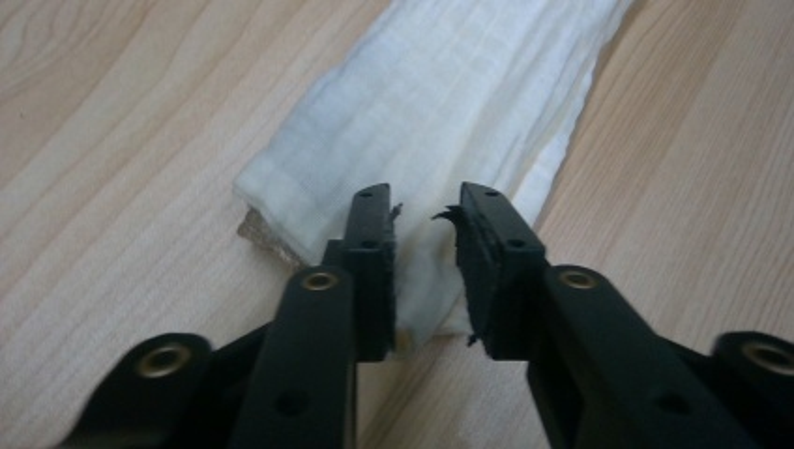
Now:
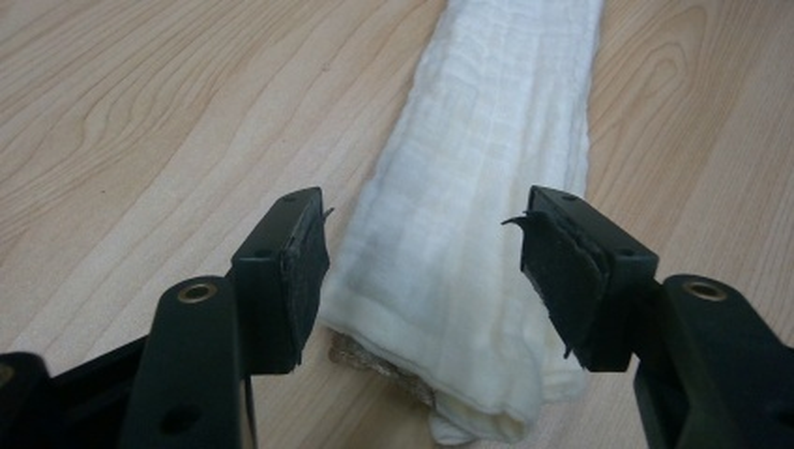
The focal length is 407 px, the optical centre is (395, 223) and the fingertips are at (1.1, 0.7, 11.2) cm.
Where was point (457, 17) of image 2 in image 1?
out of view
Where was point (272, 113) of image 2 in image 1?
[219, 27]
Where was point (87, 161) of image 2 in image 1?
[2, 82]
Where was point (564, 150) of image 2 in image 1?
[552, 76]
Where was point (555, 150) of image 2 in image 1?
[541, 74]
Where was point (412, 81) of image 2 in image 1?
out of view
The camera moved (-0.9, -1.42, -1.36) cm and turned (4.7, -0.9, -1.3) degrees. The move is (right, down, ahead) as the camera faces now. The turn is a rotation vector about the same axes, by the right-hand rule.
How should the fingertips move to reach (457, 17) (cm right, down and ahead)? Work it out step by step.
In image 1: out of view, so can't triangulate
Depth ≈ 18.3 cm
Right of the camera = (x - centre x) · depth / focal length = (457 - 395) · 18.3 / 407 = 2.8 cm
Down from the camera = (y - centre y) · depth / focal length = (17 - 223) · 18.3 / 407 = -9.3 cm
Offset = (right, down, depth) - fingertips = (2.8, -9.3, 18.3) - (1.1, 0.7, 11.2) = (1.7, -10.0, 7.1) cm
Would closing now pinch that exact spot? no
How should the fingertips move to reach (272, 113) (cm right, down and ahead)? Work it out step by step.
In image 1: (219, 27)
Lens distortion: small
Without the rotation = (219, 27) rotated by (-4.7, 0.9, 1.3) degrees = (236, 64)
Disparity in y = 64 - 113 = -49 px
Pixels from centre = 64 - 223 = -159 px
Depth = (focal length · move down - pixels from centre · move ahead) / disparity = (407 · (-1.42) - (-159) · (-1.36)) / (-49) = (-577.94 - 216.24) / (-49) = -794.18 / (-49) = 16.2 cm
Right of the camera = (x - centre x) · depth / focal length = (272 - 395) · 16.2 / 407 = -4.9 cm
Down from the camera = (y - centre y) · depth / focal length = (113 - 223) · 16.2 / 407 = -4.4 cm
Offset = (right, down, depth) - fingertips = (-4.9, -4.4, 16.2) - (1.1, 0.7, 11.2) = (-6.0, -5.1, 5.0) cm
Would closing now pinch that exact spot? no
